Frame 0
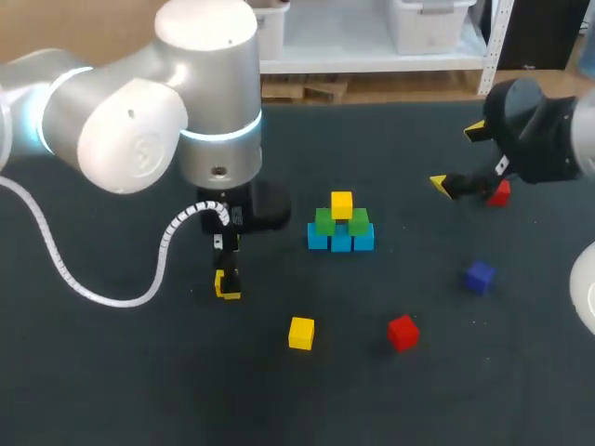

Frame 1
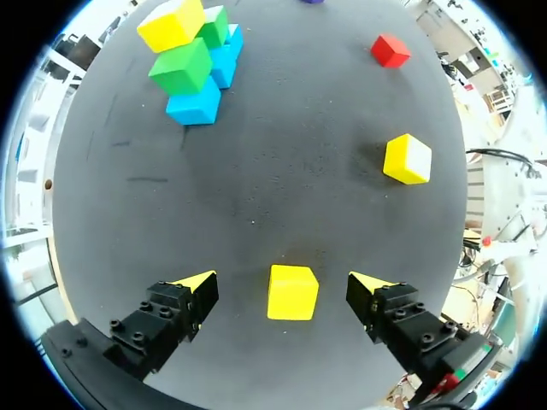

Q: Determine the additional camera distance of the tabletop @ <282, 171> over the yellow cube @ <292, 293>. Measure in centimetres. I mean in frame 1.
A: ~2.7cm
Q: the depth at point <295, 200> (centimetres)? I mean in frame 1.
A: ~13.1cm
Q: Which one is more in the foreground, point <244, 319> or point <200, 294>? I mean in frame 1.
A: point <200, 294>
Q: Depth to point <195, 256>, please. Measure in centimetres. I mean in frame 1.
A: ~12.9cm
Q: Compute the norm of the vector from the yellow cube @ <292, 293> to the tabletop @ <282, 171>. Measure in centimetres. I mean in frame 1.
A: ~8.4cm
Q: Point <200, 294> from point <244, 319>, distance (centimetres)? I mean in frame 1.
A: ~7.5cm
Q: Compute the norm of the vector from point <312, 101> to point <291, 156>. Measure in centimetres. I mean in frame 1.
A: ~5.3cm
